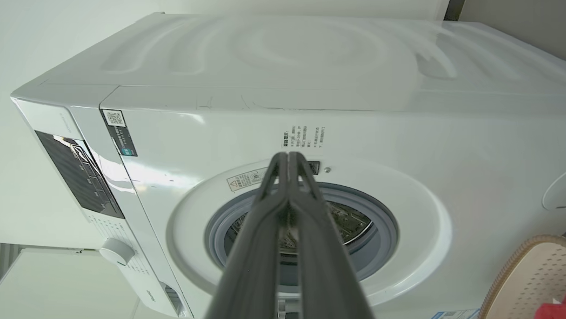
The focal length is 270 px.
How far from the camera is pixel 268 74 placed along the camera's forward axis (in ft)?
1.172

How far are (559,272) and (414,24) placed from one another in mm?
590

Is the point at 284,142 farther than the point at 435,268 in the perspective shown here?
No

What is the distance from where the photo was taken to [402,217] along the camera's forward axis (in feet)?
1.424

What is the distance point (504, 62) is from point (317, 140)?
1.281 ft

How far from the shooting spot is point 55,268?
148.2cm

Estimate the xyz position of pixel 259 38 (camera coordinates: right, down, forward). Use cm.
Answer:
(-4.6, -23.0, 49.3)

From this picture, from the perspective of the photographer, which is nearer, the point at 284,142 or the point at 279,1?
the point at 284,142

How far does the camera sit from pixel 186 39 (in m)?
0.463

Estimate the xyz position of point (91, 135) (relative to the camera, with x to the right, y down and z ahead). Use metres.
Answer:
(-0.227, -0.029, 0.311)

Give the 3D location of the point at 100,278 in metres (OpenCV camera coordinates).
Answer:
(-0.986, 0.641, 1.442)

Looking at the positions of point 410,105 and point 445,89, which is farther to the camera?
point 445,89

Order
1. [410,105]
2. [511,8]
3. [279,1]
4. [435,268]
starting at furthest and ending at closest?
[279,1] → [511,8] → [435,268] → [410,105]

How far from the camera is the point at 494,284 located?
44.9cm

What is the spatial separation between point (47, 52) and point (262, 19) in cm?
74.9

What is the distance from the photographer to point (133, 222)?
0.422m

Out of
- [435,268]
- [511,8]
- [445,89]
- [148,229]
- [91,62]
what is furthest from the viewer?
[511,8]

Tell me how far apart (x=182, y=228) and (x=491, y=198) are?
0.474m

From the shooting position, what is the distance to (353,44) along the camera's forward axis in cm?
47.9

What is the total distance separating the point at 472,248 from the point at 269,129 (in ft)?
1.375

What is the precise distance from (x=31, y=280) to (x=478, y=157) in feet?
6.754

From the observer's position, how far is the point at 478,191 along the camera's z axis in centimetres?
36.4

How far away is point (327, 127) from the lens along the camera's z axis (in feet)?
0.973
